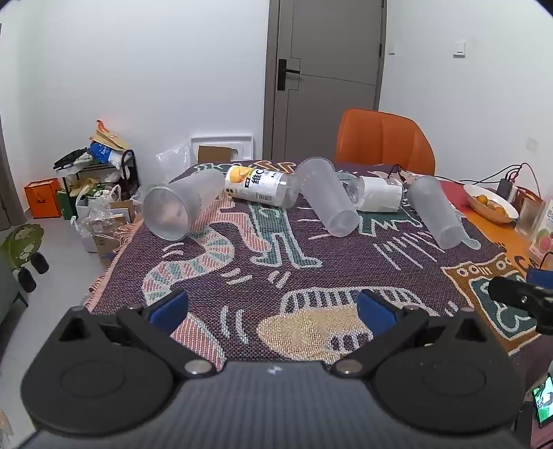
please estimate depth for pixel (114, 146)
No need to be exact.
I'd estimate 150 cm.
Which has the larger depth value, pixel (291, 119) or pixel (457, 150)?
Pixel (291, 119) is farther.
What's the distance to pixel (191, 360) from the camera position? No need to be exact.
6 cm, roughly.
